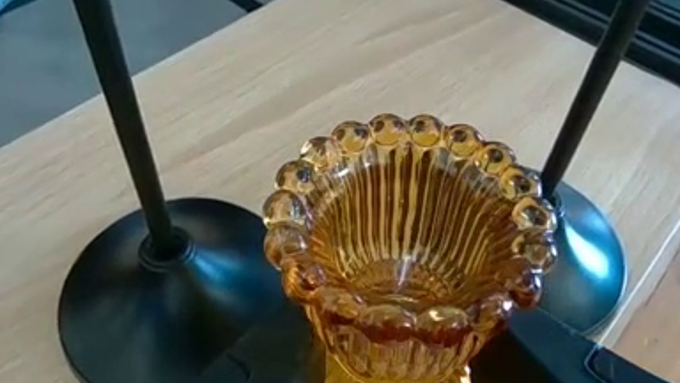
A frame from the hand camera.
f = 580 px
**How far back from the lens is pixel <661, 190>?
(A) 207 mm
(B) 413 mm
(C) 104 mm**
A

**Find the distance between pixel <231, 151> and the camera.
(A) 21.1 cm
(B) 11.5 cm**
A

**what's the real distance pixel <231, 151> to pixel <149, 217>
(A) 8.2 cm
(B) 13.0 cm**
A

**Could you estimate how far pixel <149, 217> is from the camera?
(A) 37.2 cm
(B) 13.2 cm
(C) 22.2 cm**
B

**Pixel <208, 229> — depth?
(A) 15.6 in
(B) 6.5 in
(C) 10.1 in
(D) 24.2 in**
B

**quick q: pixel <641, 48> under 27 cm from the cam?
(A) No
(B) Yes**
A

